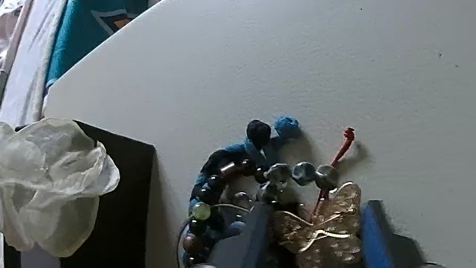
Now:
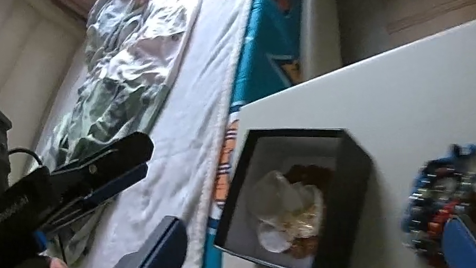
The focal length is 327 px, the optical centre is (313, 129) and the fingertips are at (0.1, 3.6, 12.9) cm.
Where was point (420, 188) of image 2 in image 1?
[198, 201]
